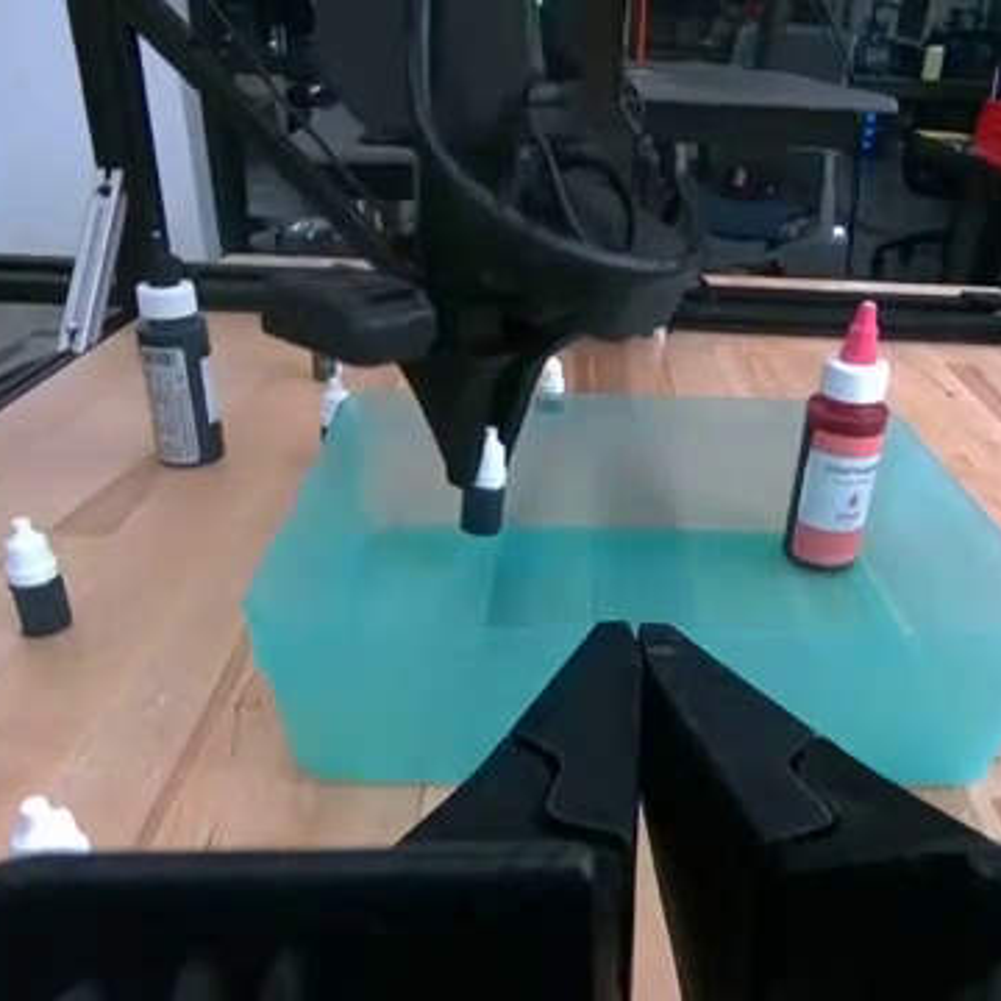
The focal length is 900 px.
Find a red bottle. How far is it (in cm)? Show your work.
Pixel: (841, 446)
Edges: (819, 568), (868, 300)
Apparent span = sqrt((868 - 819)^2 + (568 - 300)^2) = 272 px
Actual span ≈ 12.0 cm
Depth = focal length * actual span / apparent span = 900 * 12.0 / 272 = 39.7 cm
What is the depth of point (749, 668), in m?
0.27
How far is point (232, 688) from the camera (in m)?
0.33
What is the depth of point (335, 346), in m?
0.28
